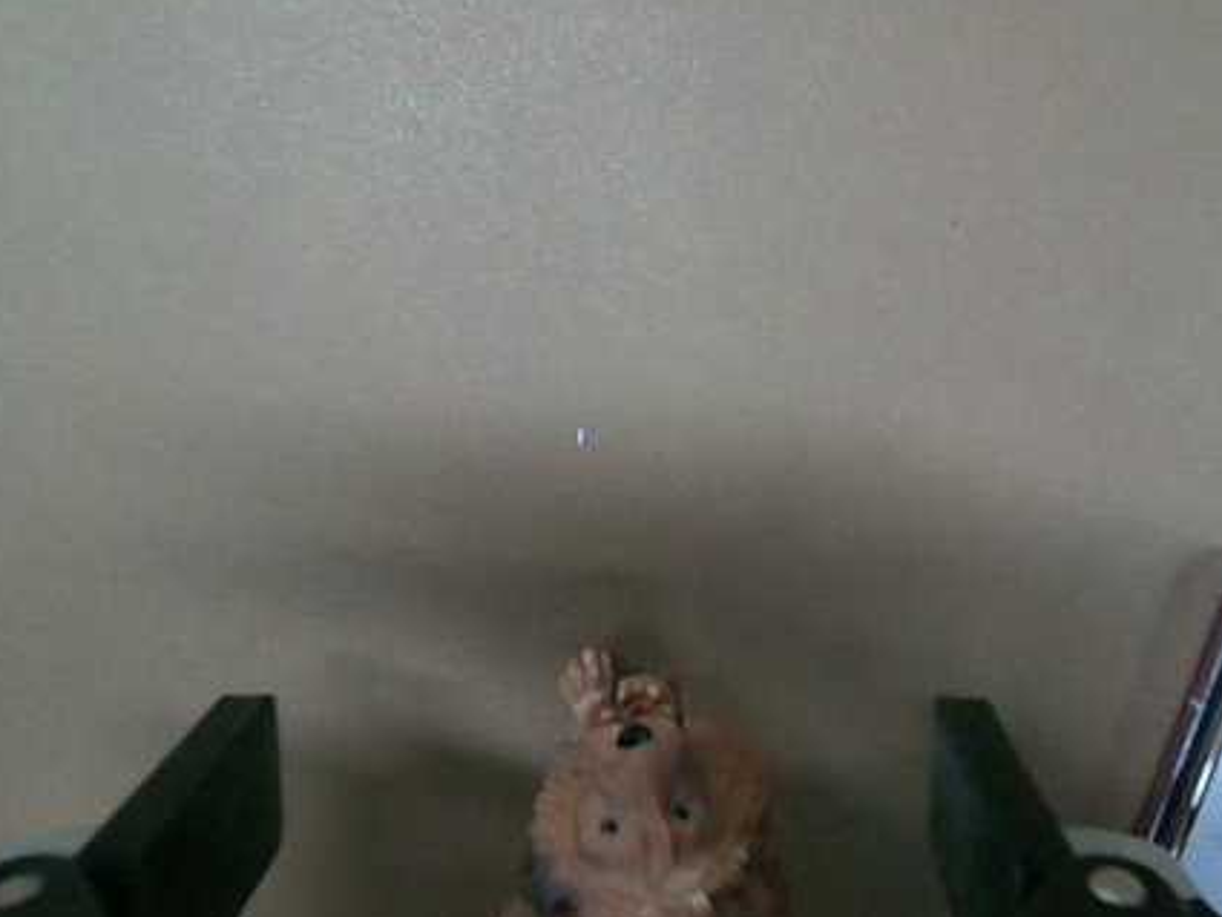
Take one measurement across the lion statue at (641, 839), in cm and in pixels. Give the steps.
True size ≈ 3.1 cm
Edge pixels: (532, 809), (784, 880)
Apparent size = √((784 - 532)² + (880 - 809)²) = 262 px
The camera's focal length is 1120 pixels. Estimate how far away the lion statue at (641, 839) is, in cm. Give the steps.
Distance = focal length × true size / apparent size = 1120 × 3.1 / 262 = 13.3 cm
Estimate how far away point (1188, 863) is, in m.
0.18
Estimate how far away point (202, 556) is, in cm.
19.0
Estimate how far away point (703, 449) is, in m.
0.19
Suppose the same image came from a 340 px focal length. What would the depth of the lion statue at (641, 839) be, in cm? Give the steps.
Distance = focal length × true size / apparent size = 340 × 3.1 / 262 = 4.0 cm
